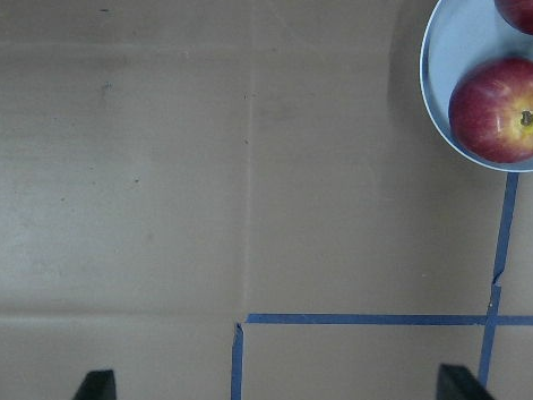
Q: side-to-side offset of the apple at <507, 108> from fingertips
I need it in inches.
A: right 7.2
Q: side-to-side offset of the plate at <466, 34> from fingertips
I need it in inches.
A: right 6.8
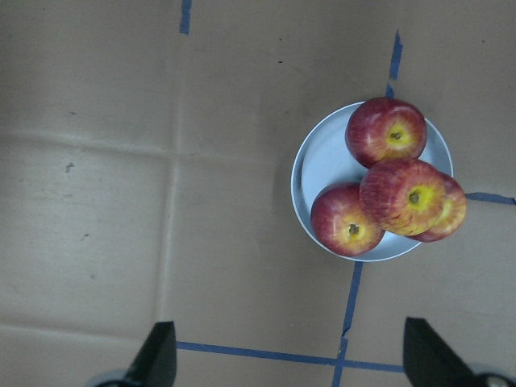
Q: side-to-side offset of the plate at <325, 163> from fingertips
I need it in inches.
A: right 2.4
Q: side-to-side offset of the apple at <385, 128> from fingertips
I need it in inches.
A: right 4.2
